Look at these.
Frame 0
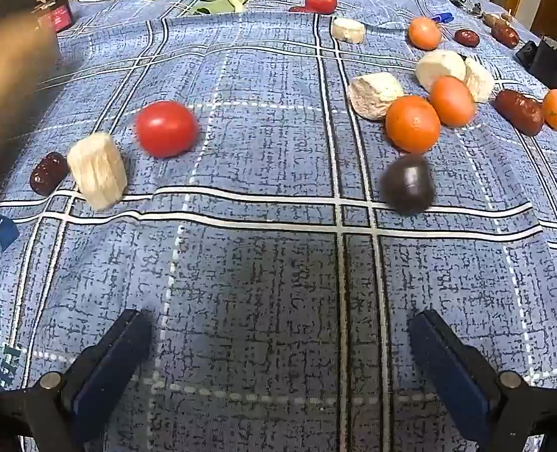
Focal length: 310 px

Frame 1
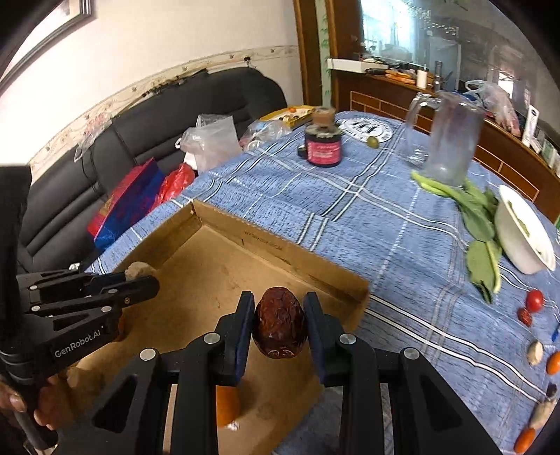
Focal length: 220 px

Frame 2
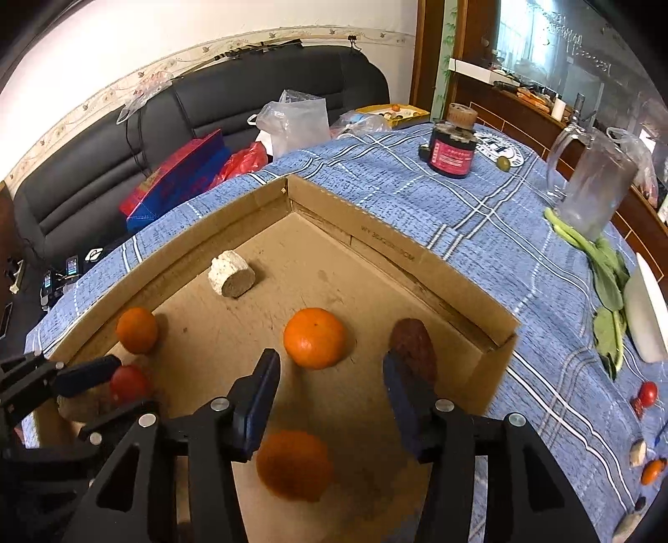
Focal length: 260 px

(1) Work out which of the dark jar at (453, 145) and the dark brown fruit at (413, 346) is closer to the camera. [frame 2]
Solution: dark brown fruit
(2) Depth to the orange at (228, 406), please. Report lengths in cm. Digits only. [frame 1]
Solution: 10.4
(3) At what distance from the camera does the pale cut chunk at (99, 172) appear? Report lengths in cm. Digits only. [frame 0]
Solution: 12.3
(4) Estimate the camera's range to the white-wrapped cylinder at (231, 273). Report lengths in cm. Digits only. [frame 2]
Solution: 14.9
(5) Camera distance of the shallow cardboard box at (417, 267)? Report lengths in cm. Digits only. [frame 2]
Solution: 15.2
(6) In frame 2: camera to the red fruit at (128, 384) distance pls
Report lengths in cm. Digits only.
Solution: 10.7
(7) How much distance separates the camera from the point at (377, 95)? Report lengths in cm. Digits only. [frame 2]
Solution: 91.6
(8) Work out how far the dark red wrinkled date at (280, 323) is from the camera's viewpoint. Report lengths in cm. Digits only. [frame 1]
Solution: 9.3
